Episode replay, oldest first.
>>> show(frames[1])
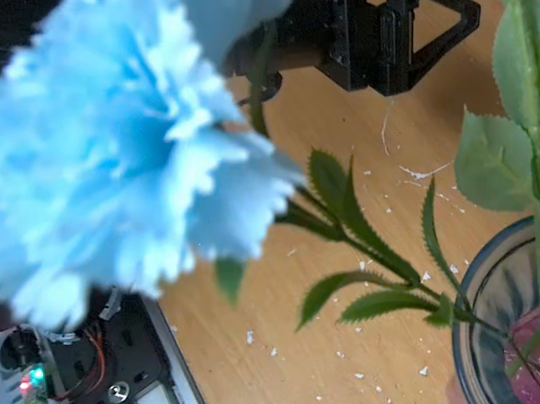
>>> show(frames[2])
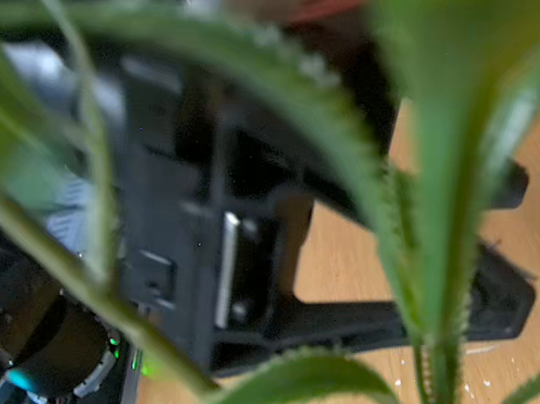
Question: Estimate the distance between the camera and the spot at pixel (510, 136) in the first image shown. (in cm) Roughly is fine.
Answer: 16 cm.

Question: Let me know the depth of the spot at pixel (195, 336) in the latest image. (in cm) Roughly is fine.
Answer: 13 cm.

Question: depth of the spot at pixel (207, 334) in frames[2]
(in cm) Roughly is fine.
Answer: 13 cm.

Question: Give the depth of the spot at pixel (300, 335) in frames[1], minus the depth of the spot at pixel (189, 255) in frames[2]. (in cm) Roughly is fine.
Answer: 29 cm.

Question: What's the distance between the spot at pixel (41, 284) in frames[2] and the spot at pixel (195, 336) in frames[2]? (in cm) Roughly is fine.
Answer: 28 cm.

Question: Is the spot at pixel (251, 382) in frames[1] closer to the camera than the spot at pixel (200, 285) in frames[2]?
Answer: Nope.

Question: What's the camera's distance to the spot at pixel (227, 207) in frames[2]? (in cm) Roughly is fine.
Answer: 12 cm.

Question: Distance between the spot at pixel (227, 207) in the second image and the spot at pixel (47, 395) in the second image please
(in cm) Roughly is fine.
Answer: 39 cm.

